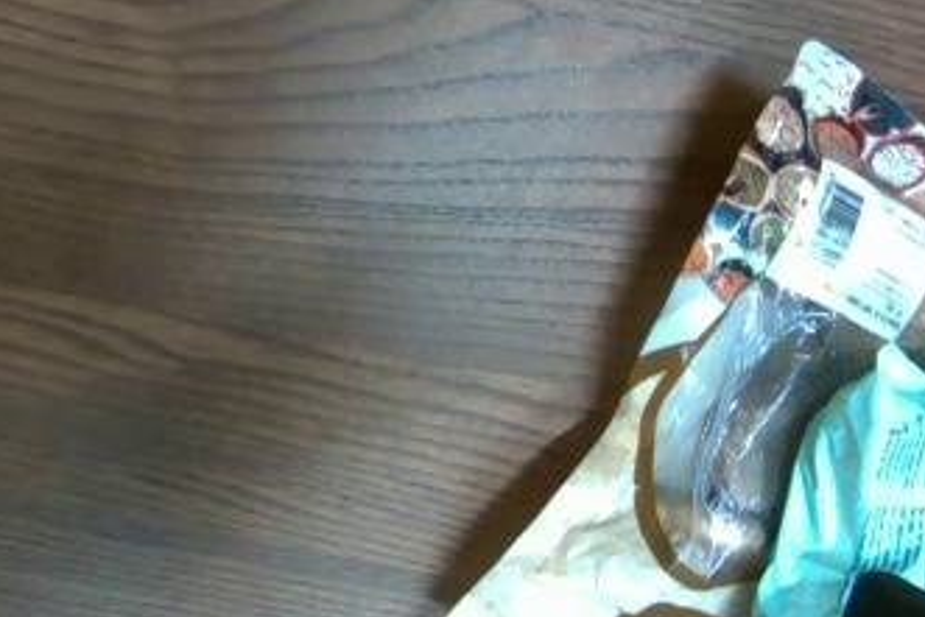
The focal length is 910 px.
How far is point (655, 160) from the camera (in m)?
0.302
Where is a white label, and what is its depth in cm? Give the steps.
Location: (856, 255)
Edges: (831, 309), (889, 201)
Size in the image = √((889 - 831)² + (309 - 201)²) = 123 px
Physical size ≈ 3.7 cm
Depth = focal length · physical size / size in the image = 910 · 3.7 / 123 = 27.4 cm
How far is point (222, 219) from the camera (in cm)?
29.8
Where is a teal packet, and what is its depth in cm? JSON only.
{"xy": [892, 439], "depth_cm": 26.2}
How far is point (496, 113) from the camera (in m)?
0.298
